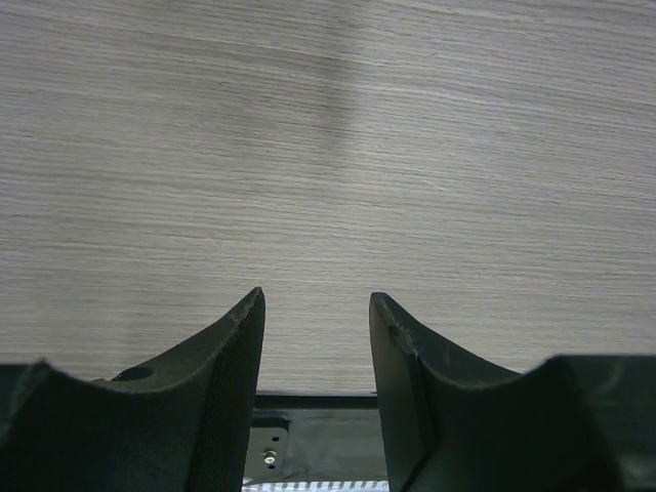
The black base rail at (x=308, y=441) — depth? 338 mm
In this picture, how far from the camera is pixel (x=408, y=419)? 81 mm
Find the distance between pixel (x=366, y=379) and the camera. 307 mm
